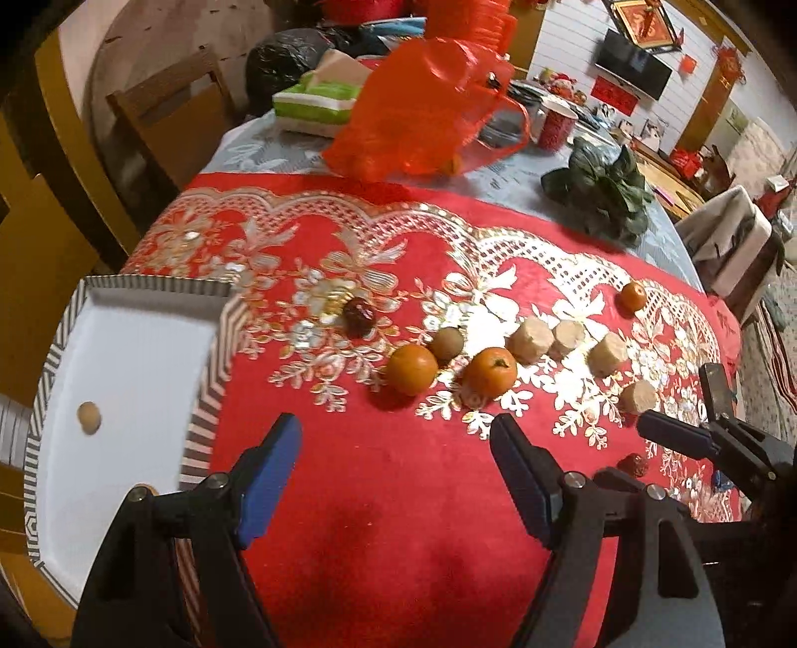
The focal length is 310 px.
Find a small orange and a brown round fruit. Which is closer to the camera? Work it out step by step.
Small orange: at (633, 297), depth ≈ 25.2 cm
Brown round fruit: at (446, 344), depth ≈ 21.2 cm
Depths: 21.2 < 25.2
Closer to the camera: brown round fruit
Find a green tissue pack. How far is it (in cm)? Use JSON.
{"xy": [319, 102], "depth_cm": 32.4}
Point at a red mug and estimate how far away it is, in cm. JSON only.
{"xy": [557, 127], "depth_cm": 37.6}
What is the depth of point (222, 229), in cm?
27.4
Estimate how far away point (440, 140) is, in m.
0.243
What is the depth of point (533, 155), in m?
0.414
